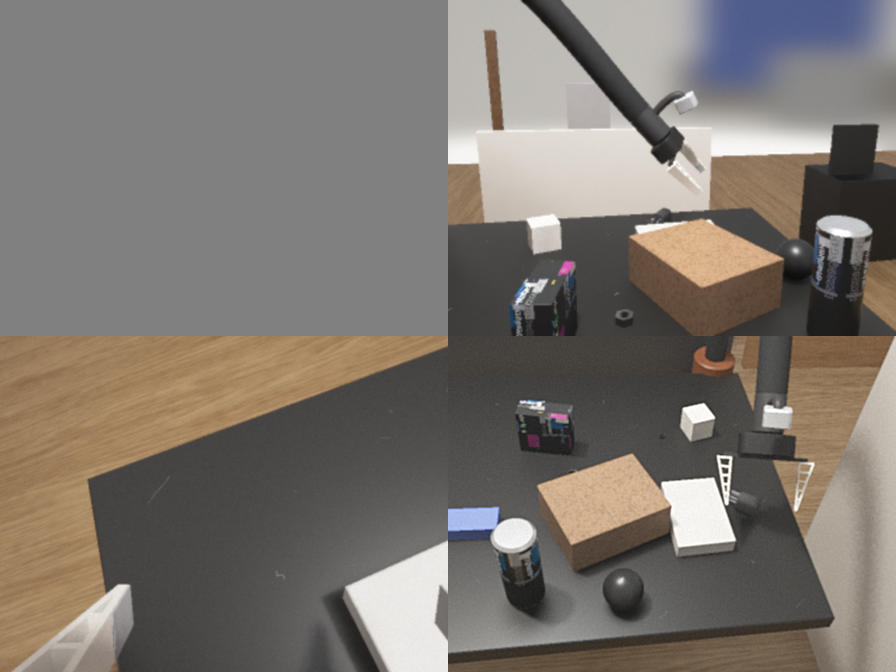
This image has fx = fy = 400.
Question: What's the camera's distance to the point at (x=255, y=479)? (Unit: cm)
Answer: 24.4 centimeters.

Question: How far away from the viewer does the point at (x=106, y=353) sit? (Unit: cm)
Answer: 157.5 centimeters.

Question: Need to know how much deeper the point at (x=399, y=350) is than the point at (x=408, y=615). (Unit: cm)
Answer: 112.4 centimeters.

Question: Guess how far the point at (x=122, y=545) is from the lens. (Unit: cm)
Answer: 24.5 centimeters.

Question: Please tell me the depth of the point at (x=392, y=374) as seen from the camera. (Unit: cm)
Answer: 25.4 centimeters.

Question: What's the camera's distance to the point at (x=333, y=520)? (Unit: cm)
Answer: 22.3 centimeters.

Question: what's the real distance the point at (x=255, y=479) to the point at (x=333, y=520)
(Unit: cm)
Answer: 5.3 centimeters.

